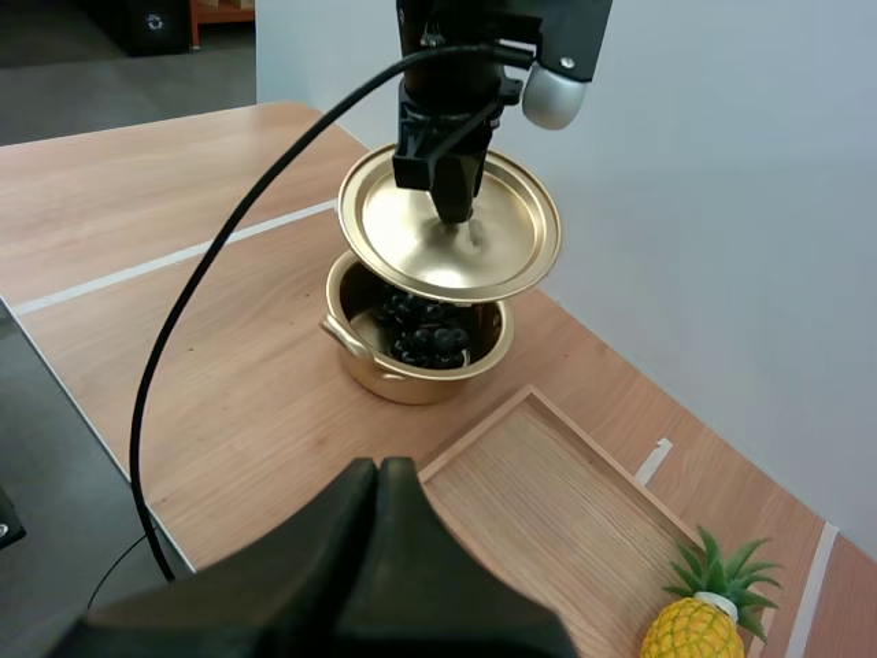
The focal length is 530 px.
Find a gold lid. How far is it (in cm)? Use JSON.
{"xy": [485, 259], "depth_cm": 39.9}
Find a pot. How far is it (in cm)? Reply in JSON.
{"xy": [354, 288], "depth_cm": 49.2}
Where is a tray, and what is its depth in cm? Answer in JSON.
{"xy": [537, 501], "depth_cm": 43.2}
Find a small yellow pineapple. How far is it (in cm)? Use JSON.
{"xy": [695, 627], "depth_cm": 34.1}
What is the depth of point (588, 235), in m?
0.558
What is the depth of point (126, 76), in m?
1.849
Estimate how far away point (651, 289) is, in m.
0.535
